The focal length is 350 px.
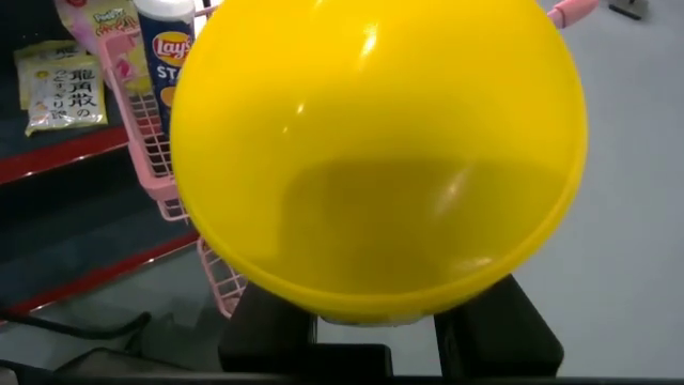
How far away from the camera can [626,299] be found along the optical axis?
1236mm

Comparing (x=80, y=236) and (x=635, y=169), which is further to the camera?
(x=635, y=169)

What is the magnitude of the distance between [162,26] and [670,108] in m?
2.49

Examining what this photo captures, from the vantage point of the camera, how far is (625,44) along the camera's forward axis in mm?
2197

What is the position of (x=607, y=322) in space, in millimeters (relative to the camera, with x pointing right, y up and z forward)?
(914, -421, 1180)

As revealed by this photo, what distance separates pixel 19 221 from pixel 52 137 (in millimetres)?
460

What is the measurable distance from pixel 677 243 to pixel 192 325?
1.83 metres

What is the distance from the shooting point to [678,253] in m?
1.37

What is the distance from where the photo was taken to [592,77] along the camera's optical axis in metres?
1.94

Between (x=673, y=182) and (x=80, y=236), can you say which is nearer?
(x=80, y=236)

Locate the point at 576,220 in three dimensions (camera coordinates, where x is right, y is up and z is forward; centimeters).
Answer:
(95.9, -9.4, 139.7)

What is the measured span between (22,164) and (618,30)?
3.12m

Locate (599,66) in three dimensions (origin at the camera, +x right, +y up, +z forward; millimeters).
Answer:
(1520, 760, 2010)

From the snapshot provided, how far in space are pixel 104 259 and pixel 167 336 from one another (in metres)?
0.27

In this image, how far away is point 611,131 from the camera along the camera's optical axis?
1.69 m

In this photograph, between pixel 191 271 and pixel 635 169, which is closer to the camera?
pixel 191 271

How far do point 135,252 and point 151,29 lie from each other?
717mm

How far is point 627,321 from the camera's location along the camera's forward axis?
1191 millimetres

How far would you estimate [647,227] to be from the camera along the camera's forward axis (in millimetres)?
1423

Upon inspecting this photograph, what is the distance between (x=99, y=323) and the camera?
0.98 m

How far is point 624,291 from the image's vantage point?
49.26 inches

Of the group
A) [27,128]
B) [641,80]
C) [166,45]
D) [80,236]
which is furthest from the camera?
[641,80]

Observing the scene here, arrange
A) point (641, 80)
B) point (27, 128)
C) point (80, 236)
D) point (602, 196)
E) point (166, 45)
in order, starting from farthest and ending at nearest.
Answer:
1. point (641, 80)
2. point (602, 196)
3. point (80, 236)
4. point (27, 128)
5. point (166, 45)
